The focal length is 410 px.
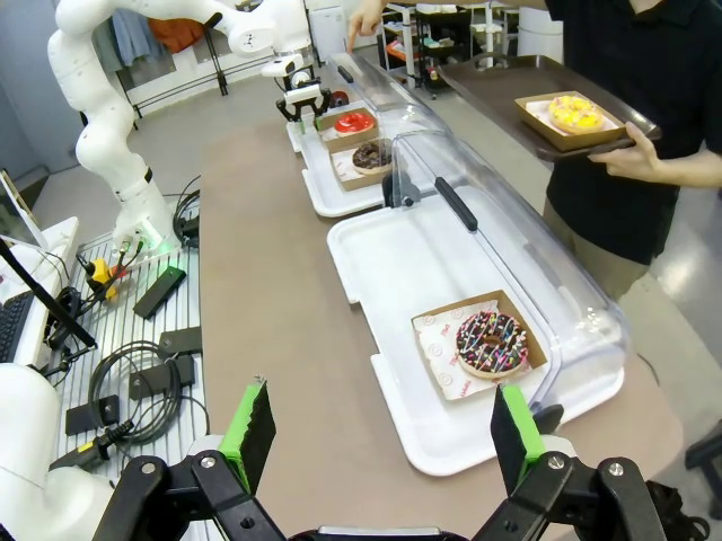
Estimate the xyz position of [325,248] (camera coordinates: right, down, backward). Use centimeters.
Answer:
(-6.3, -5.1, -70.7)

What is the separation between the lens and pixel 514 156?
228.5 cm

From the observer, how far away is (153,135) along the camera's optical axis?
3277 mm

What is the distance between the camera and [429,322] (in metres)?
0.540

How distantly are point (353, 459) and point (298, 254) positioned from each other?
0.374m

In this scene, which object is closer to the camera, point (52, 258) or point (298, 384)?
point (298, 384)

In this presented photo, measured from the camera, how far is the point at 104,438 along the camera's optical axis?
621mm

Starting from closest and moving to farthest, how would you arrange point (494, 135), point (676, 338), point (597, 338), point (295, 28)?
point (597, 338), point (295, 28), point (676, 338), point (494, 135)

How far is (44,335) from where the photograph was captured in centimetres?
84.2

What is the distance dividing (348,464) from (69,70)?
2.974ft

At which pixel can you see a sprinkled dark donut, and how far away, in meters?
(491,342), 0.494 meters

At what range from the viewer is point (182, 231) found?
101.0cm

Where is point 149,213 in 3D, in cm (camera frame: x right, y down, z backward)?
(-54.9, -16.6, -95.2)

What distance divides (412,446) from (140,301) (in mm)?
740

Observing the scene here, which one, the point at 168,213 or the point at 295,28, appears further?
the point at 168,213

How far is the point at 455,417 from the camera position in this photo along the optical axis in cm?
46.7

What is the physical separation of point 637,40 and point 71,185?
4007mm

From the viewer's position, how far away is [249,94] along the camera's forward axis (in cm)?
348.0
